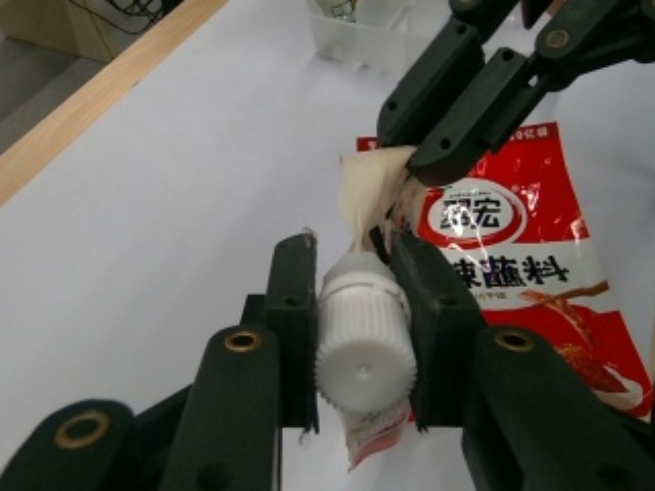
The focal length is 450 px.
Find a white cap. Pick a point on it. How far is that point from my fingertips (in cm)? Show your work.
Where the fingertips would meet: pixel (345, 274), depth ≈ 11.4 cm
White cap: pixel (365, 361), depth ≈ 8.0 cm
Ahead = object depth - fingertip depth = 8.0 - 11.4 = -3.4 cm
Right of the fingertips ≈ 0.1 cm
Down from the fingertips ≈ 1.3 cm
Distance = sqrt(ahead^2 + right^2 + down^2) = sqrt((-3.4)^2 + 0.1^2 + 1.3^2) = 3.6 cm
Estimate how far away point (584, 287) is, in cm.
28.0
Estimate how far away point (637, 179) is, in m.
0.338
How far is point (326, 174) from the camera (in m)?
0.372
